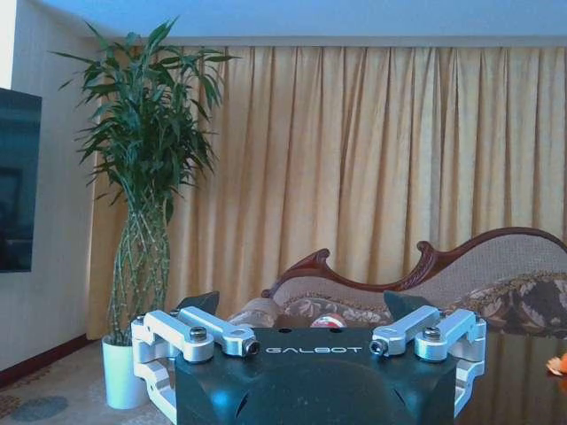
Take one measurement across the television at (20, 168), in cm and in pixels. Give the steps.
Actual size ≈ 94.3 cm
Edge pixels: (20, 93), (20, 271)
Size in the image = 271 - 93 = 178 px
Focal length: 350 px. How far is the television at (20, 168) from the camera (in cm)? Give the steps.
Depth = focal length * actual size / size in the image = 350 * 94.3 / 178 = 185.4 cm
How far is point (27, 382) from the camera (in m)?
2.083
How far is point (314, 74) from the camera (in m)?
2.581
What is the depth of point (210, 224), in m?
2.601
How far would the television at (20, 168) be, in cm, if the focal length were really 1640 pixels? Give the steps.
Depth = focal length * actual size / size in the image = 1640 * 94.3 / 178 = 868.8 cm
